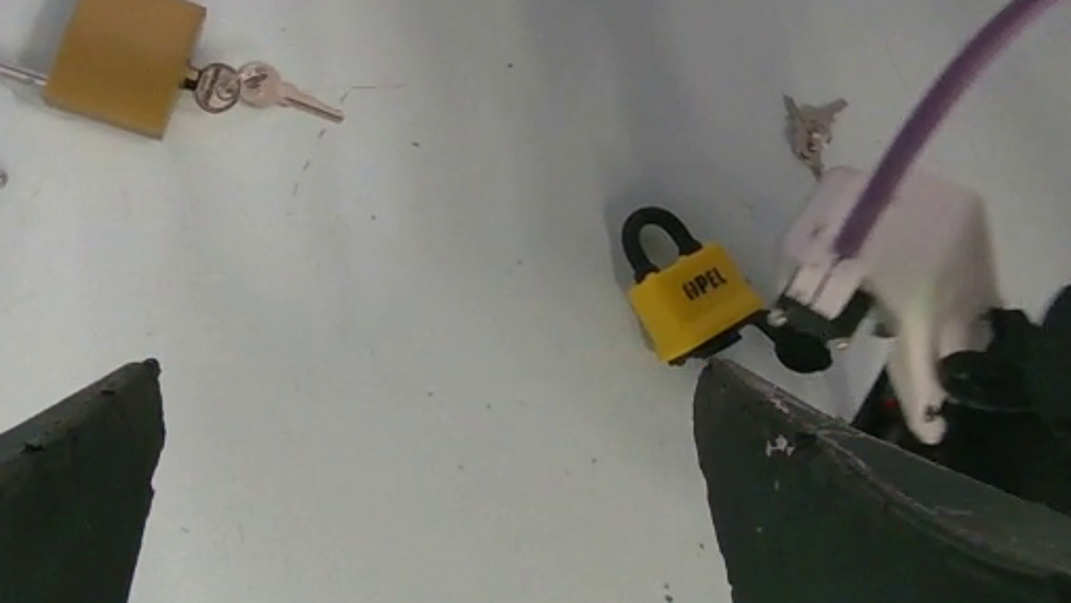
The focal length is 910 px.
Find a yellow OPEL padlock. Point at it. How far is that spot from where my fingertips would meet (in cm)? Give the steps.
Where the fingertips would meet: at (427, 381), depth ≈ 14.9 cm
Yellow OPEL padlock: at (694, 300), depth ≈ 37.0 cm
Ahead = object depth - fingertip depth = 37.0 - 14.9 = 22.1 cm
Right of the fingertips ≈ 10.6 cm
Down from the fingertips ≈ -0.4 cm
Straight-line distance = √(ahead² + right² + down²) = √(22.1² + 10.6² + (-0.4)²) = 24.5 cm
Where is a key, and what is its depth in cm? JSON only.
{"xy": [264, 93], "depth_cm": 36.6}
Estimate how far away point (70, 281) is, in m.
0.331
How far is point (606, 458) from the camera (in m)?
0.374
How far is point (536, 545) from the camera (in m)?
0.357
